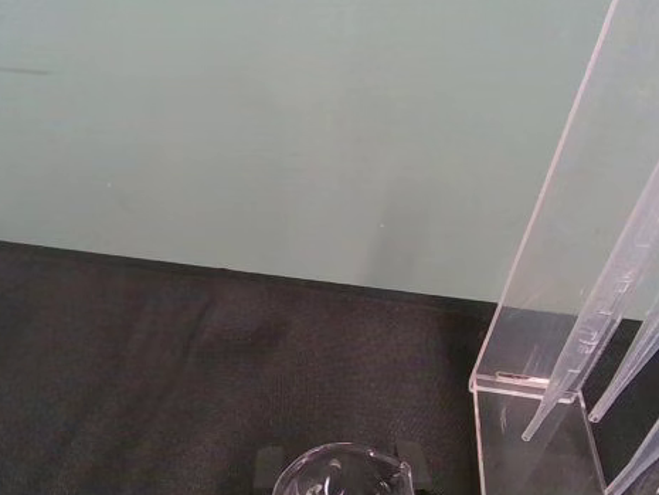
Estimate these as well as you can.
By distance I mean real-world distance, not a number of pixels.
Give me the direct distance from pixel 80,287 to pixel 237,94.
Best guess: 30.2 cm.
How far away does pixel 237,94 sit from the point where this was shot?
52.3 cm, roughly.
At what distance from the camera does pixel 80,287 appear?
Around 27.0 cm.
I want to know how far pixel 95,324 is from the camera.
About 25.3 cm.
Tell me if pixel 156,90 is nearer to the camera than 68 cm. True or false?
True.
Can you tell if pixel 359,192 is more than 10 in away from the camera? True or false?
True.
